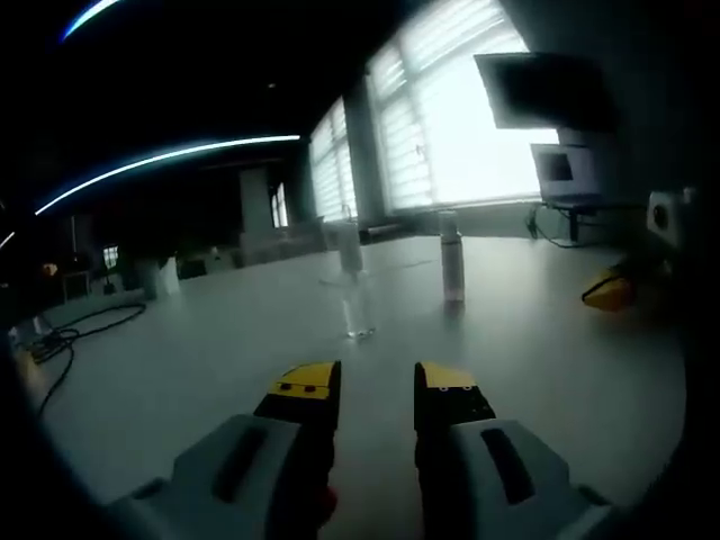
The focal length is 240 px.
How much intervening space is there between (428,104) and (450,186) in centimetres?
66.4

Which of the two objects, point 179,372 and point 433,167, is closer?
point 179,372

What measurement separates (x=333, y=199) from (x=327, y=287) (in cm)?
278.0

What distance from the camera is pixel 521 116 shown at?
633 mm

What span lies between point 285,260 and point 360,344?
0.882 metres

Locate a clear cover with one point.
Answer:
(358, 318)

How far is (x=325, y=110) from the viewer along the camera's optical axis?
2827 mm

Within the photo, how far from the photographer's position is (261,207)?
393.7cm

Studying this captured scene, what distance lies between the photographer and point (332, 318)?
1.034 feet

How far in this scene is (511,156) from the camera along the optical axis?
106.8cm

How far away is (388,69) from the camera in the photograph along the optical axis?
168.5cm

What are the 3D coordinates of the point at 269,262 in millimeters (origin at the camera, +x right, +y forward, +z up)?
(-465, 1086, -13)

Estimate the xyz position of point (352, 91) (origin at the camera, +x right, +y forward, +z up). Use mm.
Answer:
(-156, 2224, 1895)

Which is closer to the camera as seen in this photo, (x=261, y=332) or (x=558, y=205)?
(x=261, y=332)

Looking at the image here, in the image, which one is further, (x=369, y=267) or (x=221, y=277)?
(x=221, y=277)

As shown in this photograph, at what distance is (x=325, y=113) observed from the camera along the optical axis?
2.848 meters

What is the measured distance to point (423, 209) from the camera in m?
1.782

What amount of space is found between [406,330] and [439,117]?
165.8 centimetres
